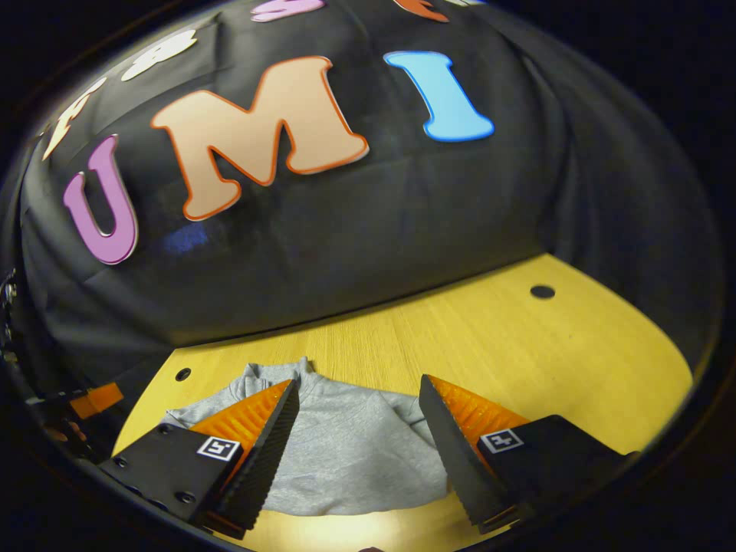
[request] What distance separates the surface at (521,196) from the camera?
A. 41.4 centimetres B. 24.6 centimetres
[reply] A
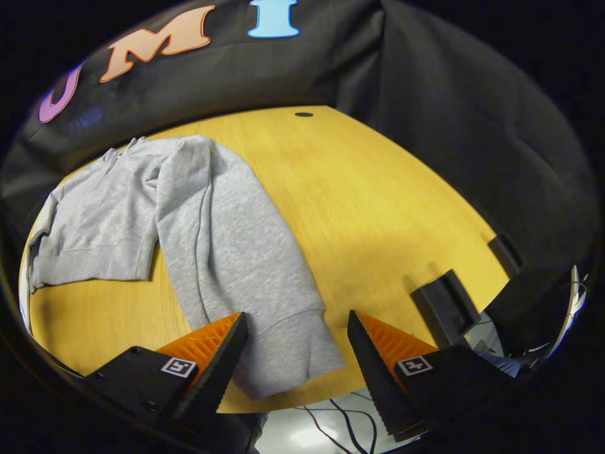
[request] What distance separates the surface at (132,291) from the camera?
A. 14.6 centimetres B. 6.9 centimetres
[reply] A
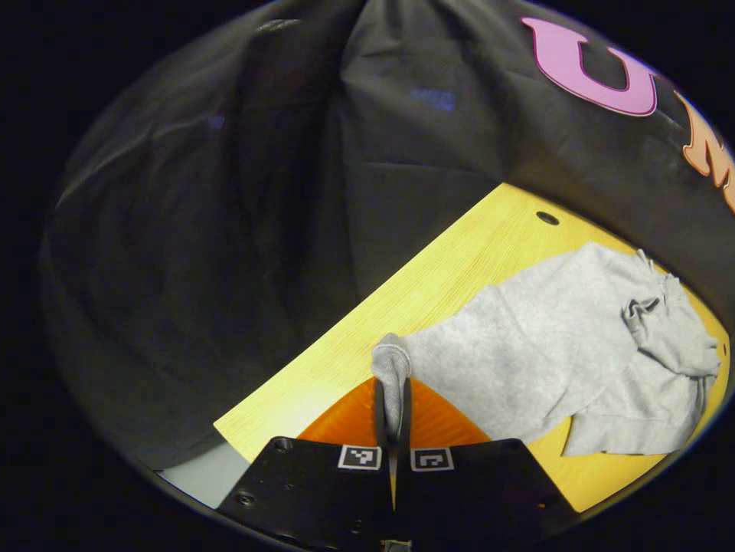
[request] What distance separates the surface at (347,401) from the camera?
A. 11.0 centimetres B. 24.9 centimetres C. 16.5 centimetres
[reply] A
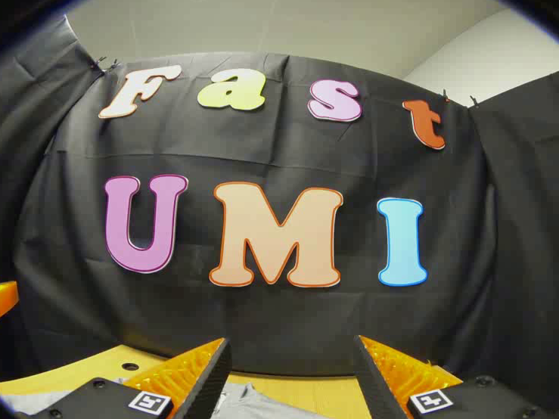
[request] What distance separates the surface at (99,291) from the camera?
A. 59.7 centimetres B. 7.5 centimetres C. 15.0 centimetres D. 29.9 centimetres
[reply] A
